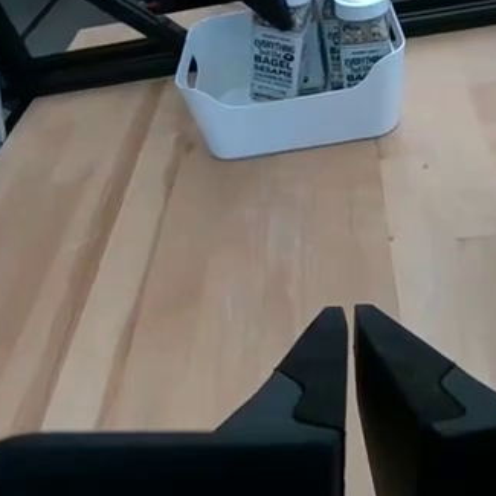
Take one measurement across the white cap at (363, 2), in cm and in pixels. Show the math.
Actual span ≈ 4.2 cm
Opposite edges: (336, 2), (388, 2)
Span in pixels = 388 - 336 = 52 px
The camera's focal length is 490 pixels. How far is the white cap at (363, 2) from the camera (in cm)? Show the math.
Depth = focal length * actual span / span in pixels = 490 * 4.2 / 52 = 39.6 cm
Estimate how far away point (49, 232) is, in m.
0.44
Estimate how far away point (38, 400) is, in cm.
32.7
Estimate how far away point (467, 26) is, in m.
0.55
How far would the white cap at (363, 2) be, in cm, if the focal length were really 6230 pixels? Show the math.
Depth = focal length * actual span / span in pixels = 6230 * 4.2 / 52 = 503.2 cm
